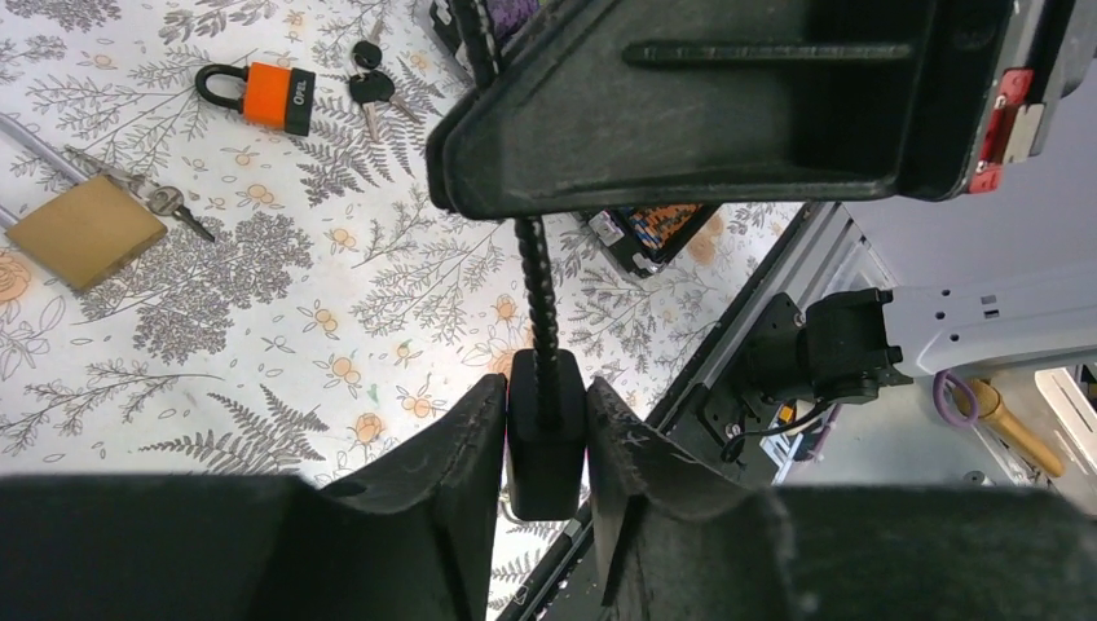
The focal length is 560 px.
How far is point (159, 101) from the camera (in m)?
0.359
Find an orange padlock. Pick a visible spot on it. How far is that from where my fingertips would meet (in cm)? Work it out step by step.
Where the fingertips would meet: pixel (543, 386), depth ≈ 14.9 cm
Orange padlock: pixel (261, 98), depth ≈ 37.3 cm
Forward = object depth − fingertip depth = 37.3 − 14.9 = 22.4 cm
Right of the fingertips ≈ -19.4 cm
Down from the fingertips ≈ -16.6 cm
Total distance = √(forward² + right² + down²) = √(22.4² + (-19.4)² + (-16.6)²) = 34.0 cm
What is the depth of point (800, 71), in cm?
9.9
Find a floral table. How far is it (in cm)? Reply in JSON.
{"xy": [388, 305], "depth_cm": 39.8}
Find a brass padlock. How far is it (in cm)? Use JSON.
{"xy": [84, 234], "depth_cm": 30.7}
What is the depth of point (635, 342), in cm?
50.0
